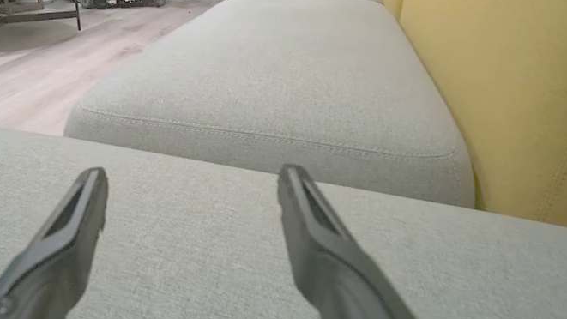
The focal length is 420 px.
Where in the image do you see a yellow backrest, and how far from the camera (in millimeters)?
(563,18), 475 millimeters

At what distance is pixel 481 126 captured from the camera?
2.043ft

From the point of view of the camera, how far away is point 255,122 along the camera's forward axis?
1.807ft

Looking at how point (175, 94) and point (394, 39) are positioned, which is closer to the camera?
point (175, 94)

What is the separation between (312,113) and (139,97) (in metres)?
0.240

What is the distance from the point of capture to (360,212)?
0.345 metres

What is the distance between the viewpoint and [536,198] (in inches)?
20.05

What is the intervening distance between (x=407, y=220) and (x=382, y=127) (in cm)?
24.1

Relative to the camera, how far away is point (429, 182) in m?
0.545

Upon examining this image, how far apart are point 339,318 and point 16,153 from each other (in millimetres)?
381

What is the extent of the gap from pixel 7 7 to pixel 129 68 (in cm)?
262.8

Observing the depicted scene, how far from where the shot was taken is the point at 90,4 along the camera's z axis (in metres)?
2.944

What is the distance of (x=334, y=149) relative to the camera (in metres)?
0.539

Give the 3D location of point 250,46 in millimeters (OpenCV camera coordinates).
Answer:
(-58, -201, 757)

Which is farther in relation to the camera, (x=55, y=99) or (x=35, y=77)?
(x=35, y=77)

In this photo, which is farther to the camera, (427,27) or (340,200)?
(427,27)

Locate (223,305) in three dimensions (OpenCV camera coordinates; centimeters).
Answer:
(-3.2, 7.9, 22.9)

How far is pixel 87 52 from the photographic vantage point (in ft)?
6.317
